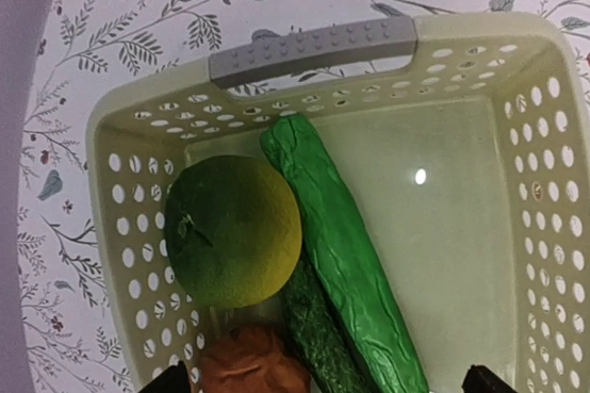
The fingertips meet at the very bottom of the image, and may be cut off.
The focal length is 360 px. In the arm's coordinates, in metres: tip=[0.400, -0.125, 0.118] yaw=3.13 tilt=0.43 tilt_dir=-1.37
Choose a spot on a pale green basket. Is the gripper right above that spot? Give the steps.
Pale green basket: at (313, 50)
Spot straight below the gripper: (343, 302)
Gap right in the picture ≈ -0.007 m
Gap up in the picture ≈ 0.107 m
Picture right, in the arm's axes = (cos(yaw), sin(yaw)) = (cos(3.13), sin(3.13)) = (-1.000, 0.012)
Picture up, in the arm's axes = (-sin(yaw), cos(yaw)) = (-0.012, -1.000)
Move = gap right × picture right + gap up × picture up = -0.007 × (-1.000, 0.012) + 0.107 × (-0.012, -1.000) = (0.006, -0.107) m
Goal = tip + move = (0.400, -0.125) + (0.006, -0.107) = (0.406, -0.232) m
Length of the move = √(0.006² + (-0.107)²) = 0.107 m
Lined up (within 0.02 m)? 0.107 ≥ 0.02, so no
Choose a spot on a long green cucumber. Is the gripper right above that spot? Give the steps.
Long green cucumber: at (345, 263)
Spot straight below the gripper: (343, 302)
Gap right in the picture ≈ 0.001 m
Gap up in the picture ≈ 0.020 m
Picture right, in the arm's axes = (cos(yaw), sin(yaw)) = (cos(3.13), sin(3.13)) = (-1.000, 0.012)
Picture up, in the arm's axes = (-sin(yaw), cos(yaw)) = (-0.012, -1.000)
Move = gap right × picture right + gap up × picture up = 0.001 × (-1.000, 0.012) + 0.020 × (-0.012, -1.000) = (-0.001, -0.020) m
Goal = tip + move = (0.400, -0.125) + (-0.001, -0.020) = (0.399, -0.145) m
Length of the move = √((-0.001)² + (-0.020)²) = 0.02002 m
Lined up (within 0.02 m)? 0.02002 ≥ 0.02, so no
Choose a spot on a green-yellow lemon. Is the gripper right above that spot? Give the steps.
Green-yellow lemon: at (233, 231)
Spot straight below the gripper: (343, 302)
Gap right in the picture ≈ -0.041 m
Gap up in the picture ≈ 0.040 m
Picture right, in the arm's axes = (cos(yaw), sin(yaw)) = (cos(3.13), sin(3.13)) = (-1.000, 0.012)
Picture up, in the arm's axes = (-sin(yaw), cos(yaw)) = (-0.012, -1.000)
Move = gap right × picture right + gap up × picture up = -0.041 × (-1.000, 0.012) + 0.040 × (-0.012, -1.000) = (0.041, -0.040) m
Goal = tip + move = (0.400, -0.125) + (0.041, -0.040) = (0.441, -0.165) m
Length of the move = √(0.041² + (-0.040)²) = 0.057 m
Lined up (within 0.02 m)? 0.057 ≥ 0.02, so no
